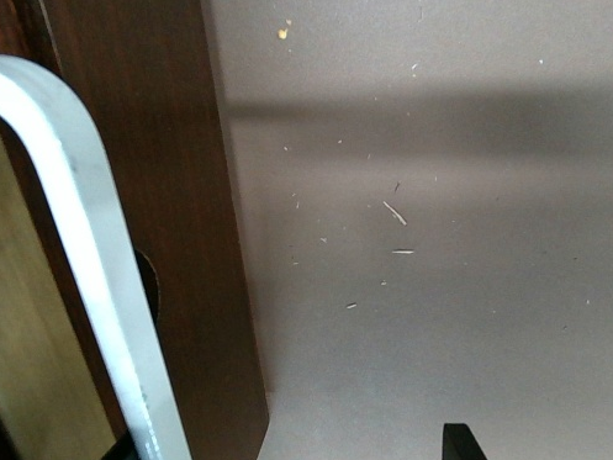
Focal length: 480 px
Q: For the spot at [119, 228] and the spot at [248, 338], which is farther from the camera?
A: spot at [248, 338]
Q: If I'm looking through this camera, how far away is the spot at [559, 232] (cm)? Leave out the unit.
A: 23.7
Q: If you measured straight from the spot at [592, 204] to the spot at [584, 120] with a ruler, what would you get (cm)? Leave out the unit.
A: 4.2
